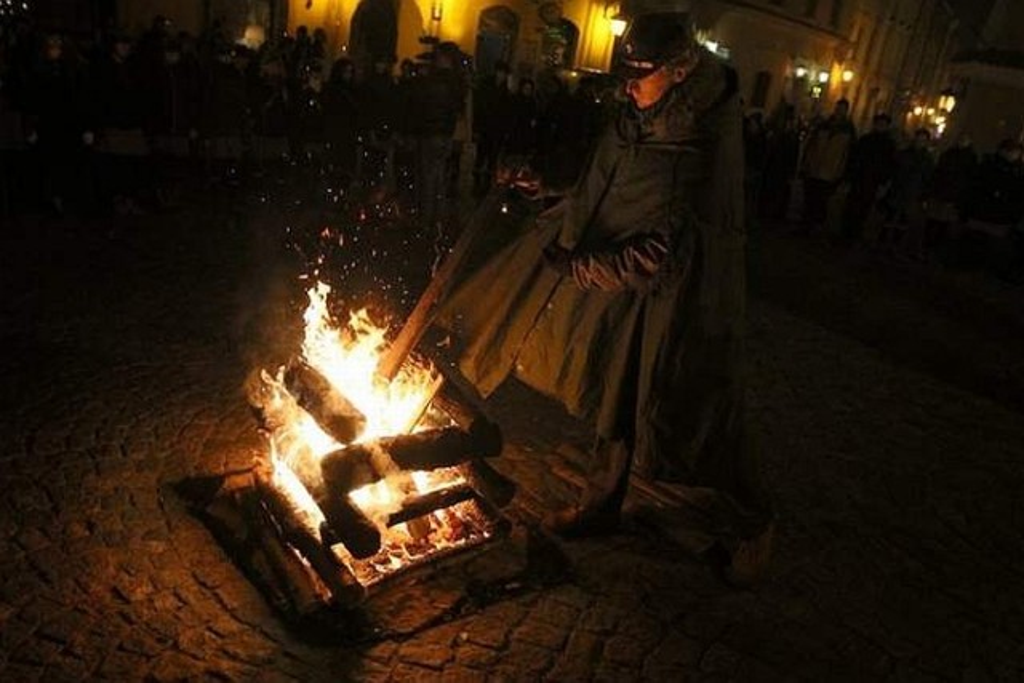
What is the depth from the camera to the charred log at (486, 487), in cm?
433.4
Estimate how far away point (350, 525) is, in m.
3.533
